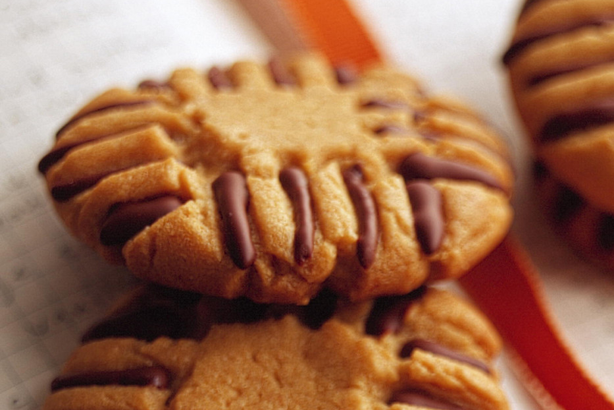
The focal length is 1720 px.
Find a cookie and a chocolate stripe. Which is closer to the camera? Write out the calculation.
Cookie: at (283, 180), depth ≈ 21.7 cm
Chocolate stripe: at (570, 30), depth ≈ 25.4 cm
Compare the depths: 21.7 < 25.4
Closer: cookie
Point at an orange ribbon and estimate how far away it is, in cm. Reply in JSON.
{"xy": [509, 260], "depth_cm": 25.6}
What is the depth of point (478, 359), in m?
0.229
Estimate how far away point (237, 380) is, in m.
0.222
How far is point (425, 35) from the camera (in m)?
0.291
